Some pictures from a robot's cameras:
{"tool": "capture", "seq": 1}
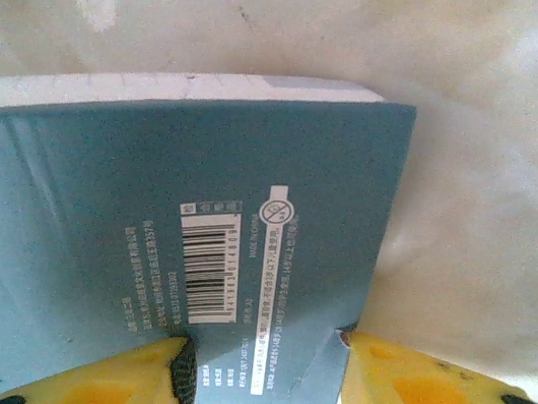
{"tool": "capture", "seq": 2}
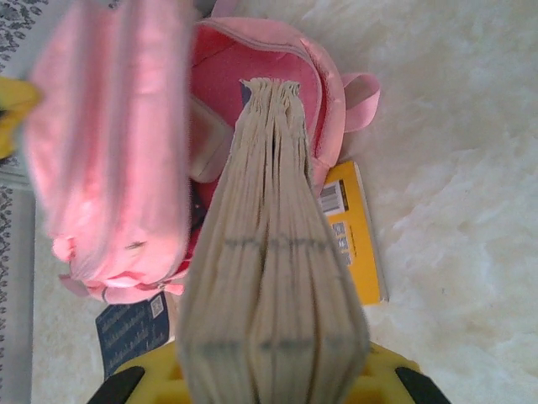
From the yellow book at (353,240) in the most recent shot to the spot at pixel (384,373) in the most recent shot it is 26.9 cm.
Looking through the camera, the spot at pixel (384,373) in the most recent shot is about 6.1 cm away.
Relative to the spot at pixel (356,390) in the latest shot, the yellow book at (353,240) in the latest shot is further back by 26.5 cm.
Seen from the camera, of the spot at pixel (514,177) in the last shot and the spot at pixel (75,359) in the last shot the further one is the spot at pixel (75,359) in the last shot.
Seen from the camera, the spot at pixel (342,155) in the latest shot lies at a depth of 36.1 cm.
